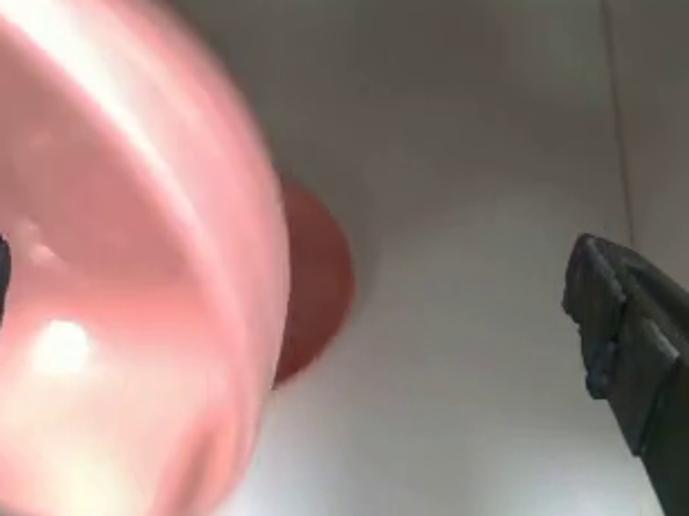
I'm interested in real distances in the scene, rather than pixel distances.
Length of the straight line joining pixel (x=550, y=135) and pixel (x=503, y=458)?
around 0.204 m
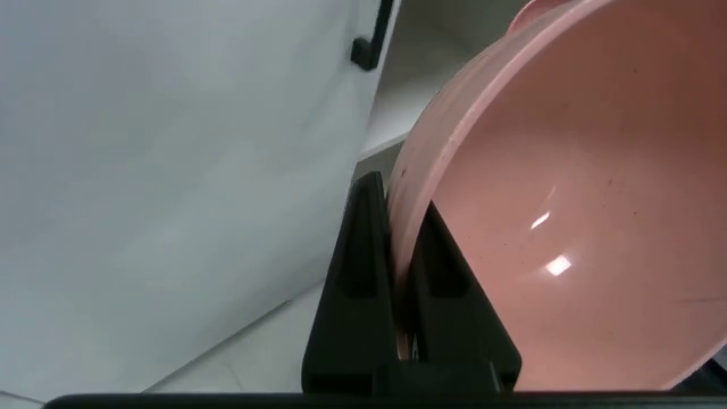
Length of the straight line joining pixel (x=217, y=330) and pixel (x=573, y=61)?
around 0.511 m
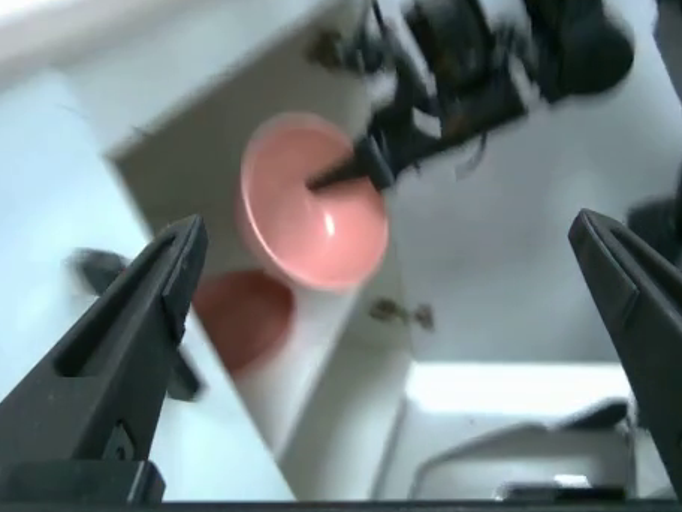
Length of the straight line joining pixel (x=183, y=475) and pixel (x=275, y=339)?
around 0.241 m
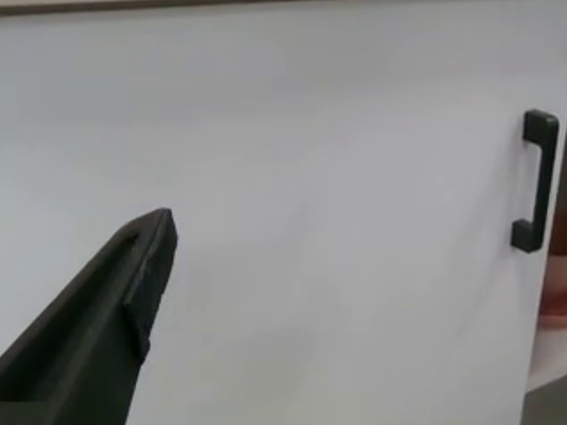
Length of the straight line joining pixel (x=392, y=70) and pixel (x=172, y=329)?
around 0.186 m
